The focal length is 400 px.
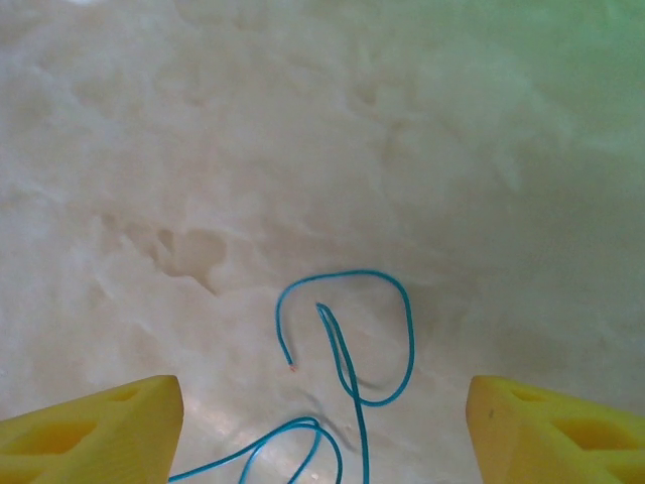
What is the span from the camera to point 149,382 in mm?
85

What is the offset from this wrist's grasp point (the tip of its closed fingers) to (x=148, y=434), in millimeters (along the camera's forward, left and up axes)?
(-16, 35, -2)

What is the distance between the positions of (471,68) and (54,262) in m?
0.226

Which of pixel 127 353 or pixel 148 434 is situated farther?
pixel 127 353

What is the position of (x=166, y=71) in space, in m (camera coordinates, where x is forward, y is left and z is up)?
(0.205, 0.081, 0.091)

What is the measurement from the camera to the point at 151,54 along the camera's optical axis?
0.209m

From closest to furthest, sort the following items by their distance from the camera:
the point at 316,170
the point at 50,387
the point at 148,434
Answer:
1. the point at 148,434
2. the point at 316,170
3. the point at 50,387

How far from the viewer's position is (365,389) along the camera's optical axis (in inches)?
6.30

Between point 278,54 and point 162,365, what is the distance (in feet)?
0.516

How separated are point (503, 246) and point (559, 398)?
0.084 metres

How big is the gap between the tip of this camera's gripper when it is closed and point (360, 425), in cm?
7.7

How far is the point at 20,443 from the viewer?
64mm

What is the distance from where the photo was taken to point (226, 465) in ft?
0.563

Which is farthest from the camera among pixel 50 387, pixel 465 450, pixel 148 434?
pixel 50 387

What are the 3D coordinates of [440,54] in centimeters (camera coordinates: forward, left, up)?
(16.8, -5.0, 8.1)

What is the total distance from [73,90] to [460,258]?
226 millimetres

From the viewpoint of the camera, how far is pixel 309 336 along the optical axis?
169mm

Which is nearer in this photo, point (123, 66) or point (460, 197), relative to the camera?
point (460, 197)

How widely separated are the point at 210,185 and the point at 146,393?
12.7 cm

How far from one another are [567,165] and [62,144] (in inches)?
9.82

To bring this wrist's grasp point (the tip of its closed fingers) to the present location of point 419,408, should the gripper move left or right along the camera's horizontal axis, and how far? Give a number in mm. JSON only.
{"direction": "right", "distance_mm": 37}

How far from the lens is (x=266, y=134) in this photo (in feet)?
0.608

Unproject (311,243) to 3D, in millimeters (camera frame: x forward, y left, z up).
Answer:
(173, 5, 1)

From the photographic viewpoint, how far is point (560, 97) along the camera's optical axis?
153 mm

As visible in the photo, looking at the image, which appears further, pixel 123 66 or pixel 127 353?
pixel 123 66

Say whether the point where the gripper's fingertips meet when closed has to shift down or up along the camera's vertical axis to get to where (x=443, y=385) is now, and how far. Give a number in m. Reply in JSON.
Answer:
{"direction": "down", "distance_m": 0.018}

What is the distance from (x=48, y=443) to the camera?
0.230 ft
